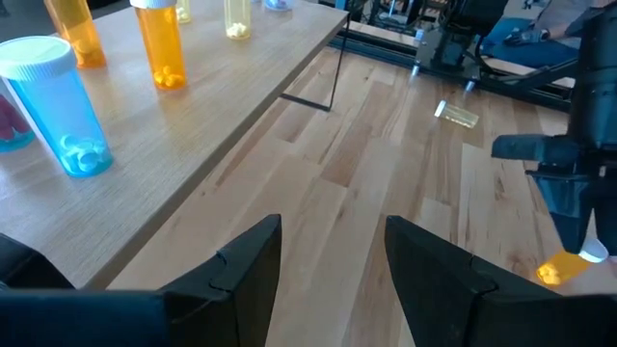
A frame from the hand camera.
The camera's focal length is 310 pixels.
Q1. Would a sideways shift to the camera's left take the gripper away from or toward the yellow bottle seen at column 75, row 18?
A1. Toward

Q2. If the arm drove the camera straight at either of the yellow bottle seen at column 75, row 18 or the white cap seen at column 37, row 57 at the same speed, which would leave less time to stop before impact?
A2. The white cap

Q3. In a depth map where nearer surfaces are rendered brighter, which of the white cap seen at column 37, row 57 or the yellow bottle seen at column 75, row 18 would appear brighter?
A3. The white cap

